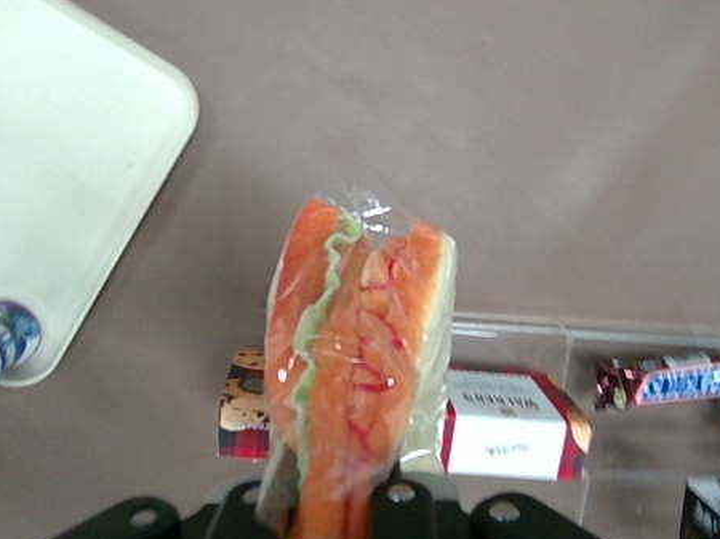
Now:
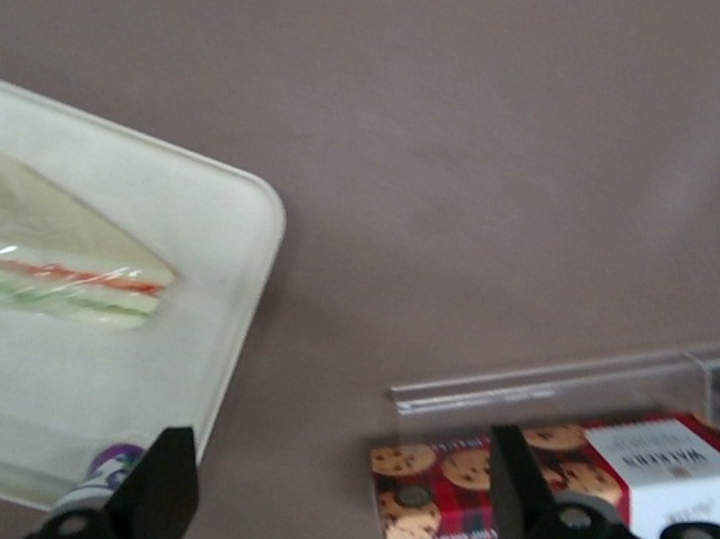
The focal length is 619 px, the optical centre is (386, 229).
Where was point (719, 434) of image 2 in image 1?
[562, 394]
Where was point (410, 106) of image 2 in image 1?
[337, 35]
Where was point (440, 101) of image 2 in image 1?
[366, 36]
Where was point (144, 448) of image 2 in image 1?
[27, 308]
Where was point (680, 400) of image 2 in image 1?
[542, 363]
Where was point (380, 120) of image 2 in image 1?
[305, 43]
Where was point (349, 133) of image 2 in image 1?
[274, 49]
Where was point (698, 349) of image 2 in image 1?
[569, 320]
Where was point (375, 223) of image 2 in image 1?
[284, 139]
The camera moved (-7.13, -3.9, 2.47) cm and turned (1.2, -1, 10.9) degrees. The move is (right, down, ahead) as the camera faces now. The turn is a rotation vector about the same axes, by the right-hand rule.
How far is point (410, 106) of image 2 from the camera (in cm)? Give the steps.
Same point in image 1: (337, 35)
Lens distortion: small
With the camera's turn undone = (337, 35) rotated by (-1.2, 1, -10.9) degrees = (314, 61)
Disparity in x = 314 − 410 = -96 px
Pixels from centre = 314 − 386 = -72 px
Depth = (focal length × move right − pixels from centre × move ahead) ÷ disparity = (619 × (-7.13) − (-72) × 2.47) ÷ (-96) = (-4413.47 − (-177.84)) ÷ (-96) = -4235.63 ÷ (-96) = 44.1 cm
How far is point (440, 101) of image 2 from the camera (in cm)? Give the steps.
Same point in image 1: (366, 36)
Lens distortion: small
With the camera's turn undone = (366, 36) rotated by (-1.2, 1, -10.9) degrees = (342, 56)
Disparity in x = 342 − 440 = -98 px
Pixels from centre = 342 − 386 = -44 px
Depth = (focal length × move right − pixels from centre × move ahead) ÷ disparity = (619 × (-7.13) − (-44) × 2.47) ÷ (-98) = (-4413.47 − (-108.68)) ÷ (-98) = -4304.79 ÷ (-98) = 43.9 cm
